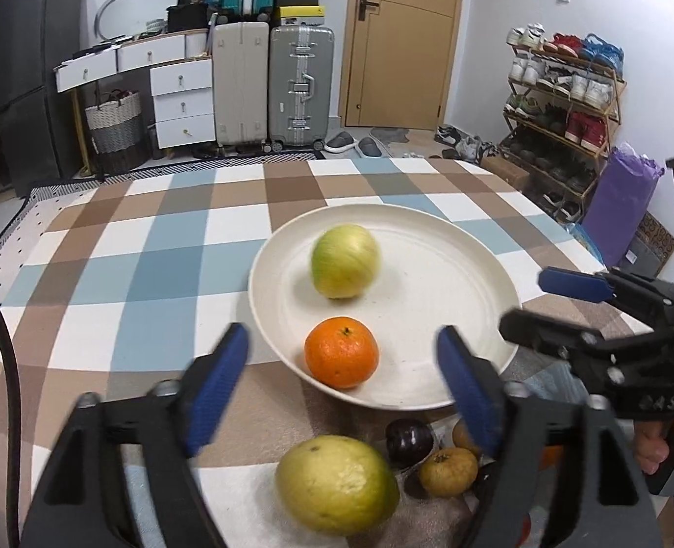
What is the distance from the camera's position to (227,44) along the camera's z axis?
1.22 meters

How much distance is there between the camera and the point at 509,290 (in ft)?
0.75

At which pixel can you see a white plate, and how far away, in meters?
[454, 283], 0.251 meters

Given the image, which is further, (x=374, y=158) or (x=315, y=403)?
(x=374, y=158)

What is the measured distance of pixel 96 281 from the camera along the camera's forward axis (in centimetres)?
23.2

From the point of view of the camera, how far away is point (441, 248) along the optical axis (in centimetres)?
27.0

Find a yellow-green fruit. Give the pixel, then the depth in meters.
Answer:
(346, 261), 0.212 meters

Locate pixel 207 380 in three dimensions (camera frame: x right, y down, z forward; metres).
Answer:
(-0.038, 0.032, 0.079)

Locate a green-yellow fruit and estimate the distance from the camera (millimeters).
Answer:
(336, 492), 101 millimeters

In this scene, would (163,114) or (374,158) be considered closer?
(374,158)

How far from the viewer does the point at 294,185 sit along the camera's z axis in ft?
1.28

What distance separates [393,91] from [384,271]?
93.82 inches

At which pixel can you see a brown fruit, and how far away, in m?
(449, 472), 0.126 m

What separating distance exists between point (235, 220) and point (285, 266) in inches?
4.42

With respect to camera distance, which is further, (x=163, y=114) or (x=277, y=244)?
(x=163, y=114)

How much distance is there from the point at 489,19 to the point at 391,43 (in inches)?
34.91

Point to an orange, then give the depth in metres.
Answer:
(342,352), 0.169 metres

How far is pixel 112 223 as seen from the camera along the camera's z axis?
0.30 metres

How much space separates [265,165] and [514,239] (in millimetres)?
374

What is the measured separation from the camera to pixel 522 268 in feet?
0.97

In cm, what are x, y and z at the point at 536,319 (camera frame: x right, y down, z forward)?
(9.4, 2.3, 11.9)

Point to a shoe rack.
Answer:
(566,102)

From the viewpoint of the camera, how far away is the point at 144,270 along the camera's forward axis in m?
0.25
